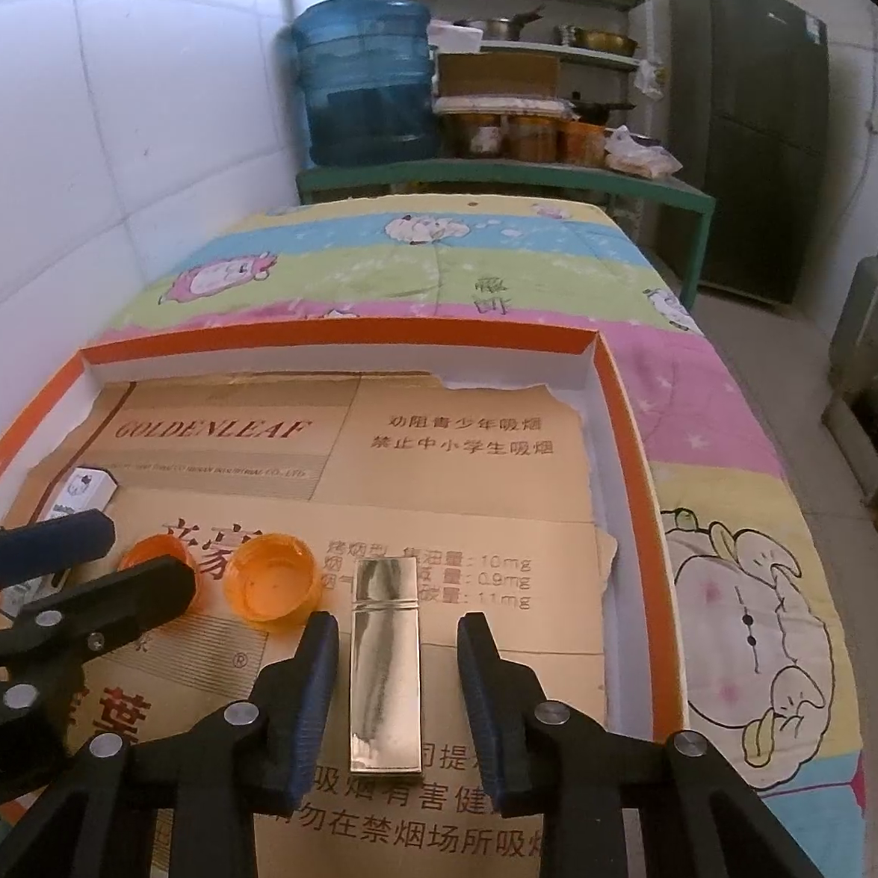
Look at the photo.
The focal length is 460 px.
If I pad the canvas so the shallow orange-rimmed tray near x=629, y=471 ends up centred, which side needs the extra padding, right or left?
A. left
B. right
B.
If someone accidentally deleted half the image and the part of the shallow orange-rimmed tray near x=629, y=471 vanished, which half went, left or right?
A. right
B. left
A.
